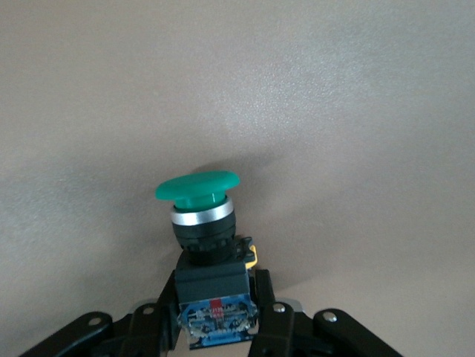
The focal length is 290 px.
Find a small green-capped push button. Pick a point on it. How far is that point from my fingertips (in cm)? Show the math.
Where the fingertips would meet: pixel (220, 284), depth: about 16.4 cm
Small green-capped push button: pixel (195, 193), depth: about 12.3 cm
Ahead = object depth - fingertip depth = 12.3 - 16.4 = -4.1 cm
Right of the fingertips: about -0.8 cm
Down from the fingertips: about -5.4 cm
Straight-line distance = sqrt(ahead^2 + right^2 + down^2) = sqrt((-4.1)^2 + (-0.8)^2 + (-5.4)^2) = 6.8 cm
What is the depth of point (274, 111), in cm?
15.2
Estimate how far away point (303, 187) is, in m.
0.159
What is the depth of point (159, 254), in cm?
16.1
